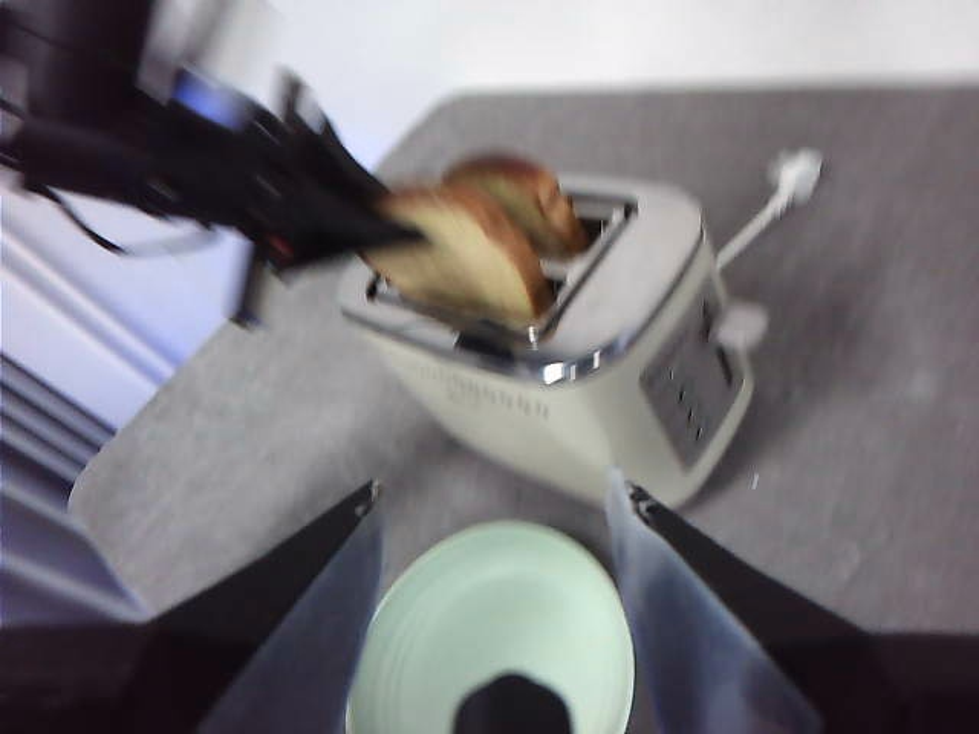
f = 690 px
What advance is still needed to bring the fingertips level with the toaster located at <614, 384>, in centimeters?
Close to 21.8 centimeters.
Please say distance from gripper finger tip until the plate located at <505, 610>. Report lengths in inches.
15.0 inches from the fingertips.
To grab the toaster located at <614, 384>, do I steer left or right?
Right, I think.
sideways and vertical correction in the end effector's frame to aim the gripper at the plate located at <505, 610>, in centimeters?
Aligning the claw with the plate located at <505, 610> in the gripper's own frame takes 0.3 centimeters to the right and 26.5 centimeters down.
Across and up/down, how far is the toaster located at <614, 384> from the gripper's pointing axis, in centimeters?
Shift 6.0 centimeters to the right and 6.8 centimeters down.
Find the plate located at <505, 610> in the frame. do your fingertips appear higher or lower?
The fingertips are higher in the frame.
